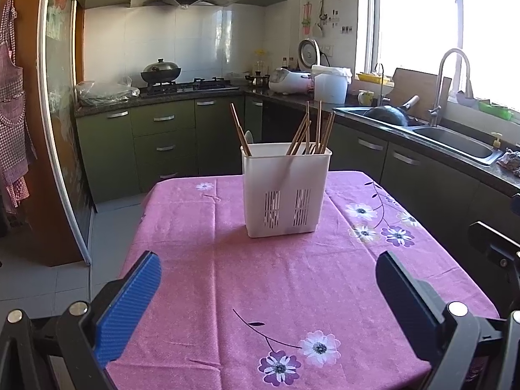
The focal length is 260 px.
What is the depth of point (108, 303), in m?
0.072
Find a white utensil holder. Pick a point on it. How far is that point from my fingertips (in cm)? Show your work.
Where the fingertips would meet: pixel (267, 250), depth ≈ 13.1 cm
White utensil holder: pixel (286, 190), depth ≈ 43.0 cm
Ahead = object depth - fingertip depth = 43.0 - 13.1 = 29.9 cm
Right of the fingertips ≈ 3.1 cm
Down from the fingertips ≈ -2.1 cm
Distance = √(ahead² + right² + down²) = √(29.9² + 3.1² + (-2.1)²) = 30.1 cm
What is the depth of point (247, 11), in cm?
215.6
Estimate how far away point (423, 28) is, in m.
1.206
